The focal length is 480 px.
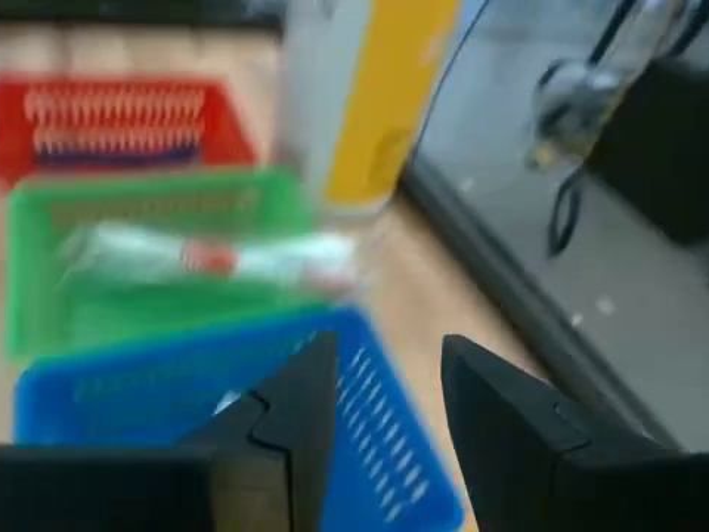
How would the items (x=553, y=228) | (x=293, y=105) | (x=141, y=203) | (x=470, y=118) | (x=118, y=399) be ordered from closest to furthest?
1. (x=118, y=399)
2. (x=141, y=203)
3. (x=293, y=105)
4. (x=553, y=228)
5. (x=470, y=118)

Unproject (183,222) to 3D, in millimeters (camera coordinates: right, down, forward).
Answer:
(-108, -28, 304)

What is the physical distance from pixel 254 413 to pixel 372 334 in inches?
6.82

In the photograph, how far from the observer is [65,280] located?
0.266 m

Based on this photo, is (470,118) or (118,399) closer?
(118,399)

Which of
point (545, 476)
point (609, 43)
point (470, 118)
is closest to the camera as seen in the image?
point (545, 476)

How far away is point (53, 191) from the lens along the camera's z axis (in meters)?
0.256

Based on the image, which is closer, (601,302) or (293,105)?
(293,105)

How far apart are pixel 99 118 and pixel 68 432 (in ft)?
0.765

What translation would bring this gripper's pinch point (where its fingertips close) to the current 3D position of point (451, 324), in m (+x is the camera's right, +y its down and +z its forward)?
(0.056, 0.021, 0.224)

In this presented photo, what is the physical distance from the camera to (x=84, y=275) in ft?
0.869

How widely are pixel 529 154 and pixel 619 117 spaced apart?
400mm

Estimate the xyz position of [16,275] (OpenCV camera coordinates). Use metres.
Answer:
(-0.151, 0.004, 0.213)

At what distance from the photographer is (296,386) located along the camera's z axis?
76mm

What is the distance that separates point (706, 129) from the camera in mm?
1824

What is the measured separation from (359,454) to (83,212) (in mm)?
203

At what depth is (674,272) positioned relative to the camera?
1.897 m

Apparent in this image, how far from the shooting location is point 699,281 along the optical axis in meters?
1.897

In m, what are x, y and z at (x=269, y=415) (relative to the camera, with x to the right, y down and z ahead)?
(-0.012, 0.021, 0.066)

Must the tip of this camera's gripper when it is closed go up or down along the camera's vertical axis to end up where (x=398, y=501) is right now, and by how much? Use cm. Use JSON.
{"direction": "down", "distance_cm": 9.0}

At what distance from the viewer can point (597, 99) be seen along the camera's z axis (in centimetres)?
258.5

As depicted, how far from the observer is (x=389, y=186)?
374 millimetres

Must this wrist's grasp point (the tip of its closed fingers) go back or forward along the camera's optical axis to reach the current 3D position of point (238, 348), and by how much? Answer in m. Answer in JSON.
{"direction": "forward", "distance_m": 0.119}

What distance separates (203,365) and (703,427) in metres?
1.688

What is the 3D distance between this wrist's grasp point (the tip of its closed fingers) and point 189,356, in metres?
0.140

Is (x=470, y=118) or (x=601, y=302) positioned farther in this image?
(x=470, y=118)

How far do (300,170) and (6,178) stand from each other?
0.177 metres
